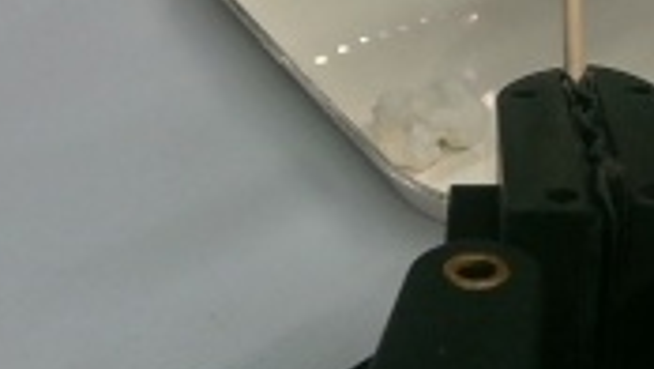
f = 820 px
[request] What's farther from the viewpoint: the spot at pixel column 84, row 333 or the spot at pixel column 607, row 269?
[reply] spot at pixel column 84, row 333
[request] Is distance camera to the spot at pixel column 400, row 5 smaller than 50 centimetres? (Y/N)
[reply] Y
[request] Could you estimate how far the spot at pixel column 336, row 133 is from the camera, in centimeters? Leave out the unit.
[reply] 21.5
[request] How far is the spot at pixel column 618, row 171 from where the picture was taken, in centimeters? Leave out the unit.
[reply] 7.8
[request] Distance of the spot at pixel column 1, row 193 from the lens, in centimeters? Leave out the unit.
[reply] 20.9
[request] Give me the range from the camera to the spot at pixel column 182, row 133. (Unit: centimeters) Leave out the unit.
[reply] 21.8
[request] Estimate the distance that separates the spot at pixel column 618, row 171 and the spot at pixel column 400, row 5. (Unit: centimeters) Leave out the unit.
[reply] 17.3
